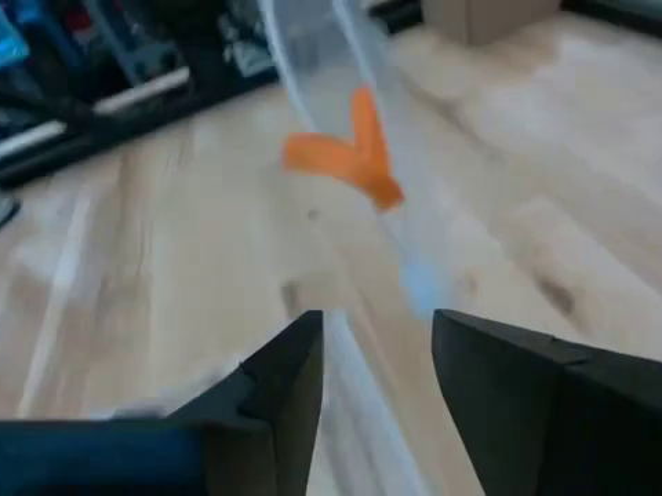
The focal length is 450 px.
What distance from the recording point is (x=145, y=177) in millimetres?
450

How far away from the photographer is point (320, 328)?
94 millimetres

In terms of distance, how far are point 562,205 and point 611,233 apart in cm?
3.4

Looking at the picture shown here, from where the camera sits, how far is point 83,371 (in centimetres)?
28.0

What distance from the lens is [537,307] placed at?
0.22m

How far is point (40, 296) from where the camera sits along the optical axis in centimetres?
35.1

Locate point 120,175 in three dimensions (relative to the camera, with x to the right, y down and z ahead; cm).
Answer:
(-22.1, -7.6, 47.0)

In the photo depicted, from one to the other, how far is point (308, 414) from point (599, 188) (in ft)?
0.85

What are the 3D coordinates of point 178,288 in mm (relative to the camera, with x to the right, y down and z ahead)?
(-106, 28, 312)

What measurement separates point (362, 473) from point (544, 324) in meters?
0.11

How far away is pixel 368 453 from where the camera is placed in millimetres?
195

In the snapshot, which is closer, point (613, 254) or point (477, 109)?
point (613, 254)

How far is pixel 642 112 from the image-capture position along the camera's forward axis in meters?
0.31

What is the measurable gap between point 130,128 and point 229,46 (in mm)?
150

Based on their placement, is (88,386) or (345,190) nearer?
(88,386)

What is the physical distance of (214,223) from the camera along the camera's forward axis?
0.36 meters

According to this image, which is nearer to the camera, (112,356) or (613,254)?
(613,254)

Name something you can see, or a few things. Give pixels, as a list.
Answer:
- orange rubber bands (353, 152)
